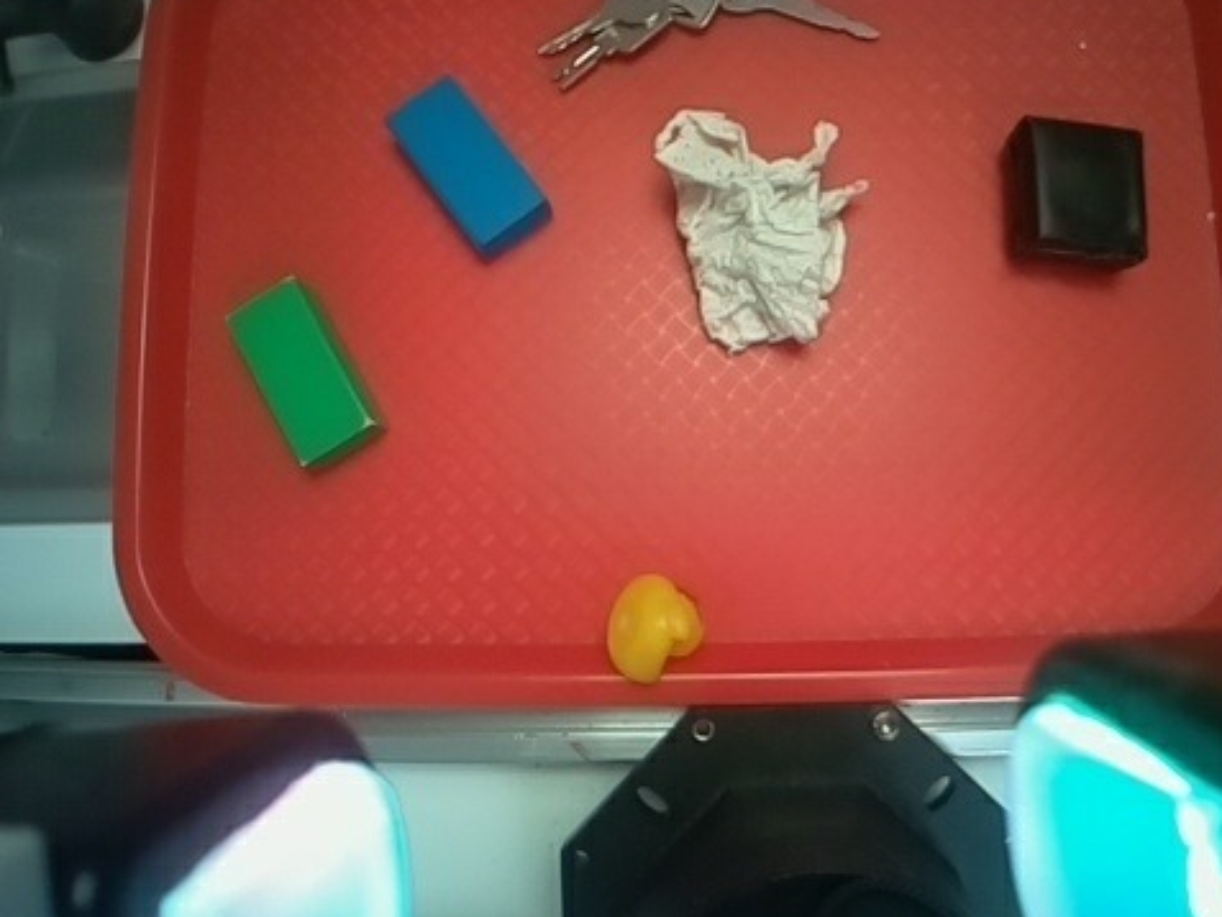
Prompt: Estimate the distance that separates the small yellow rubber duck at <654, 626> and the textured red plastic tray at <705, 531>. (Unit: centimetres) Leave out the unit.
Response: 4.0

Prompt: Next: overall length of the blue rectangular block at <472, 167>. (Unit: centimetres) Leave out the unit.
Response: 6.1

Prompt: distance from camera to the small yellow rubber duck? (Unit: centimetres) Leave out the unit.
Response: 26.1

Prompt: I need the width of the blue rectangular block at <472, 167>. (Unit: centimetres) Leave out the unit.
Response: 2.9

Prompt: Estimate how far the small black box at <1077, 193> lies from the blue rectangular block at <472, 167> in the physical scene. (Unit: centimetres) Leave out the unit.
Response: 20.1

